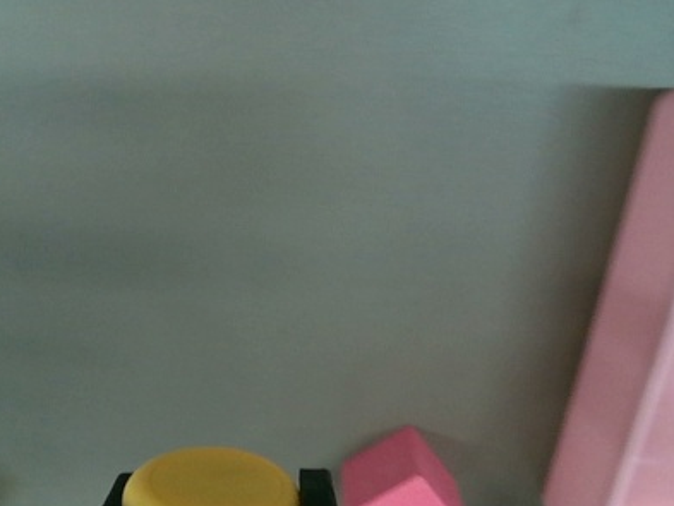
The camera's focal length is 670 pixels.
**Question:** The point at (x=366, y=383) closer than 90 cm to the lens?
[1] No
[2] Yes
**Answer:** 2

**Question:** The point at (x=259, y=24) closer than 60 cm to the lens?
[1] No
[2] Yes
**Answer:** 2

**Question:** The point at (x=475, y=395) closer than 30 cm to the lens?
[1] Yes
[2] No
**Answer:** 2

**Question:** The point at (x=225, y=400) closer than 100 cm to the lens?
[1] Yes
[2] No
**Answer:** 1

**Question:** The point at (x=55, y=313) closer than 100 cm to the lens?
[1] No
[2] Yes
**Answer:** 2

